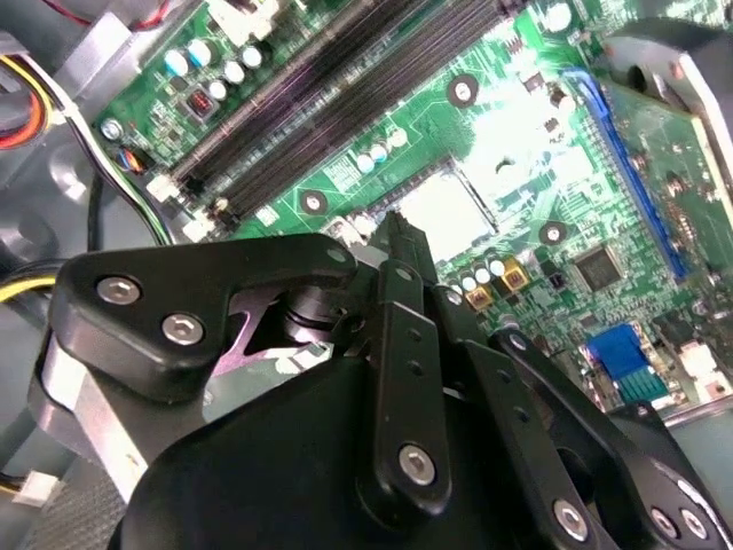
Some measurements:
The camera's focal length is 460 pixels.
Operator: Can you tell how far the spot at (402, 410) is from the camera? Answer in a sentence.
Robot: The camera's distance to the spot at (402, 410) comes out to 73 millimeters.
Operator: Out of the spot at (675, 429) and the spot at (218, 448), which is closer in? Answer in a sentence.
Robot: Looking at the spot at (675, 429) and the spot at (218, 448), the camera sits closer to the spot at (218, 448).
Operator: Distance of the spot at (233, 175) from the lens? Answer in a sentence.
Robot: The photo places the spot at (233, 175) at a depth of 187 millimeters.
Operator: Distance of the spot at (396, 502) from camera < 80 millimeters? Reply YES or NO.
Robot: YES
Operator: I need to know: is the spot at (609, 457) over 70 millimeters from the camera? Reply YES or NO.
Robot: YES
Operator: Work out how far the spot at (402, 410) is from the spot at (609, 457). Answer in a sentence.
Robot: The straight-line distance between the spot at (402, 410) and the spot at (609, 457) is 52 millimeters.
